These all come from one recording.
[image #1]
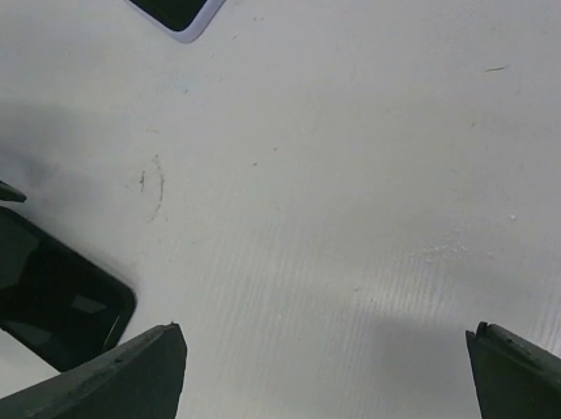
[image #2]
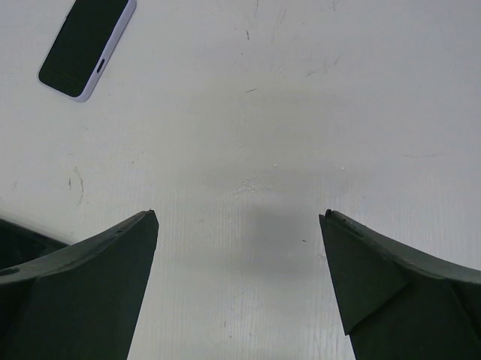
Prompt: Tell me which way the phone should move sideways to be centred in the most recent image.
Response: right

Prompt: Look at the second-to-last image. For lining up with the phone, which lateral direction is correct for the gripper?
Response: left

